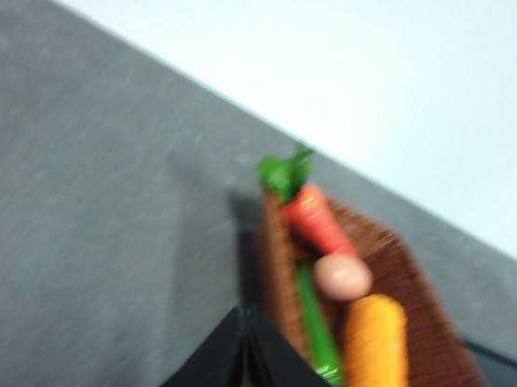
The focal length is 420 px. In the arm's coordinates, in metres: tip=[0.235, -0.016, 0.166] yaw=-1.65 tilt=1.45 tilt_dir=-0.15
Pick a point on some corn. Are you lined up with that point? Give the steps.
Corn: at (375, 359)
Going straight down, the gripper lands: below the picture
Error right in the picture ≈ 0.161 m
Error up in the picture ≈ 0.132 m
Picture right, in the arm's axes = (cos(yaw), sin(yaw)) = (cos(-1.65), sin(-1.65)) = (-0.079, -0.997)
Picture up, in the arm's axes = (-sin(yaw), cos(yaw)) = (0.997, -0.079)
Move = error right × picture right + error up × picture up = 0.161 × (-0.079, -0.997) + 0.132 × (0.997, -0.079) = (0.119, -0.171) m
Goal = tip + move = (0.235, -0.016) + (0.119, -0.171) = (0.354, -0.187) m
Length of the move = √(0.119² + (-0.171)²) = 0.208 m
Lined up (within 0.02 m)? 0.208 ≥ 0.02, so no
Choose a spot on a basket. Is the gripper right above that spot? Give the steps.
Basket: at (425, 318)
Going straight down, the gripper lands: below the picture
Error right in the picture ≈ 0.246 m
Error up in the picture ≈ 0.218 m
Picture right, in the arm's axes = (cos(yaw), sin(yaw)) = (cos(-1.65), sin(-1.65)) = (-0.079, -0.997)
Picture up, in the arm's axes = (-sin(yaw), cos(yaw)) = (0.997, -0.079)
Move = error right × picture right + error up × picture up = 0.246 × (-0.079, -0.997) + 0.218 × (0.997, -0.079) = (0.198, -0.262) m
Goal = tip + move = (0.235, -0.016) + (0.198, -0.262) = (0.433, -0.278) m
Length of the move = √(0.198² + (-0.262)²) = 0.328 m
Lined up (within 0.02 m)? 0.328 ≥ 0.02, so no
